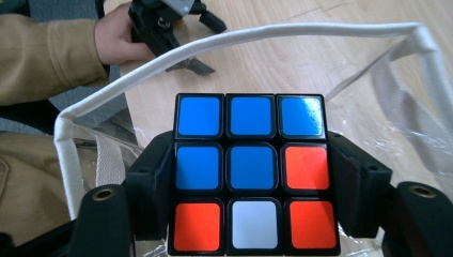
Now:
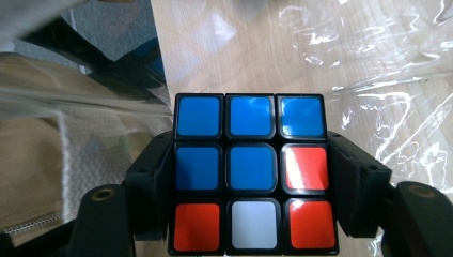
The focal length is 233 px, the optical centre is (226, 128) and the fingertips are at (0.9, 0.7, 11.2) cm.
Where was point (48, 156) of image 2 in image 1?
[45, 197]
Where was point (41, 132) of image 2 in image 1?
[41, 180]
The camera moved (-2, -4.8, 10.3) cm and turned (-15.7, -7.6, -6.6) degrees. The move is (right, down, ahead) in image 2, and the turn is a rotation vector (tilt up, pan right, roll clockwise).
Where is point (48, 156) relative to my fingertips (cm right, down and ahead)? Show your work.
Match in image 1: (45, 197)
Lens distortion: small
With the camera's turn undone = (45, 197) rotated by (15.7, 7.6, 6.6) degrees = (92, 111)
Parallax in y = 111 − 156 = -45 px
Pixels from centre = 111 − 128 = -17 px
Depth = (focal length × move down − pixels from centre × move ahead) / parallax = (233 × (-4.8) − (-17) × 10.3) / (-45) = (-1118.4 − (-175.1)) / (-45) = -943.3 / (-45) = 21.0 cm
Right of the camera ≈ -16.2 cm
Down from the camera ≈ 2.6 cm
From the fingertips = (right, down, depth) − fingertips = (-16.2, 2.6, 21.0) − (0.9, 0.7, 11.2) = (-17.1, 1.9, 9.8) cm
Would the fingertips close on that exact spot? no
